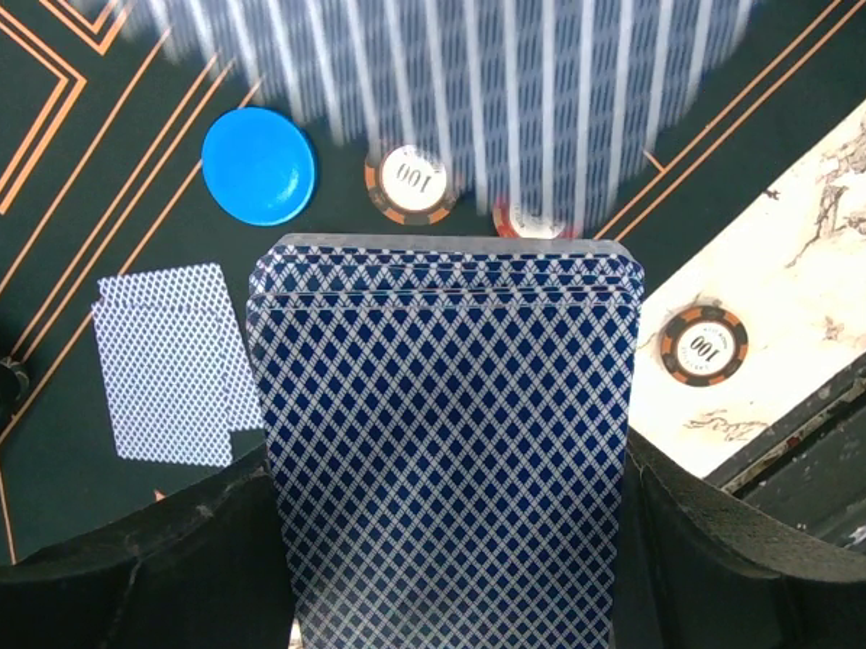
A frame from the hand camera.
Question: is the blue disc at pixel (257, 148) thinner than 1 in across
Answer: No.

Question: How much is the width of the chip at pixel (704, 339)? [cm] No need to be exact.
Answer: Approximately 4 cm.

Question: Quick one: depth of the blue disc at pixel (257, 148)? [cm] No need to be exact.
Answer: Approximately 27 cm.

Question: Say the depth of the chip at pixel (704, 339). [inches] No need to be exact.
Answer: Approximately 11 in.

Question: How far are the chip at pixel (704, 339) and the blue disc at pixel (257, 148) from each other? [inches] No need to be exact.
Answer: Approximately 9 in.

